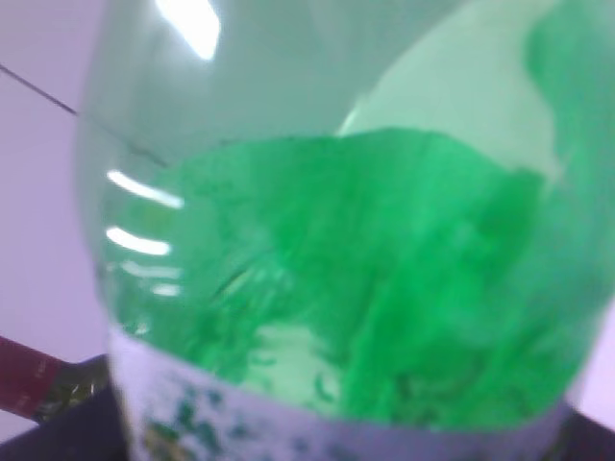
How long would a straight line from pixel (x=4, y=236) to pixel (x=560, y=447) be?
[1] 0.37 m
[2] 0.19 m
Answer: [1] 0.37 m
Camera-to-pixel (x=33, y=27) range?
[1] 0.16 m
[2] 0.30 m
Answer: [2] 0.30 m
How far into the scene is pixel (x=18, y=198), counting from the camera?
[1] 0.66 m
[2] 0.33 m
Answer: [2] 0.33 m
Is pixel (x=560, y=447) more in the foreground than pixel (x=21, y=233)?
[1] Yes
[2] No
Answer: [1] Yes
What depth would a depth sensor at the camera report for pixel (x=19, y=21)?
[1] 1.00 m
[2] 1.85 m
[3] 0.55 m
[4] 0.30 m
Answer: [4] 0.30 m
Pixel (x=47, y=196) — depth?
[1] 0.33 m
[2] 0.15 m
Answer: [1] 0.33 m
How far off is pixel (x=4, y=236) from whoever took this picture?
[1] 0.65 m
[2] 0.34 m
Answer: [2] 0.34 m
